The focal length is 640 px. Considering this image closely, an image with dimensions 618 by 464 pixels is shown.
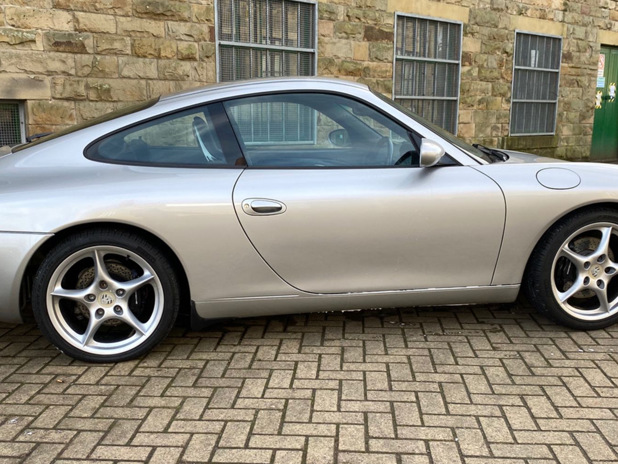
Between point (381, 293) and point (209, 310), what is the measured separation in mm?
960

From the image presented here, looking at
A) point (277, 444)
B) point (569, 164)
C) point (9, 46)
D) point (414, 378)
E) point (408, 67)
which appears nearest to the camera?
point (277, 444)

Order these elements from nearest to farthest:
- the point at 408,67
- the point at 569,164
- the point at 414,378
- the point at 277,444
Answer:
1. the point at 277,444
2. the point at 414,378
3. the point at 569,164
4. the point at 408,67

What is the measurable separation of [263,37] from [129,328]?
19.9ft

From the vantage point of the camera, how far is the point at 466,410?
9.35ft

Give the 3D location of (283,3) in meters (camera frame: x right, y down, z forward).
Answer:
(-0.34, -3.11, 8.88)

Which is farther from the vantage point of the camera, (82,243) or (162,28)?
(162,28)

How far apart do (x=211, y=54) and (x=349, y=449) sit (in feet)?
21.8

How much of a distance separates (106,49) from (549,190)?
5.67m

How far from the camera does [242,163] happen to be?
137 inches

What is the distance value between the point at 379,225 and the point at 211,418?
137 centimetres

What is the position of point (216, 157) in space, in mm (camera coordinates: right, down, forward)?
(-505, -402, 3502)

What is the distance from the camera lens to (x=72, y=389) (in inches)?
122

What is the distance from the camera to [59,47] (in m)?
7.20

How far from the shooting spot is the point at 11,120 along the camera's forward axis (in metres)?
7.20

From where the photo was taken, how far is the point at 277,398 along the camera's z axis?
117 inches

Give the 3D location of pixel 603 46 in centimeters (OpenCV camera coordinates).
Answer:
(661, -415, 1463)

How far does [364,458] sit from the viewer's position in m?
2.45

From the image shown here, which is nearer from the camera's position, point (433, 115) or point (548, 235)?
point (548, 235)

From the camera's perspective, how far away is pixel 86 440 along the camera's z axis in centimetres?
260

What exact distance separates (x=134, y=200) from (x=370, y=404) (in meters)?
1.56

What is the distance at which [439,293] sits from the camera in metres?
3.64
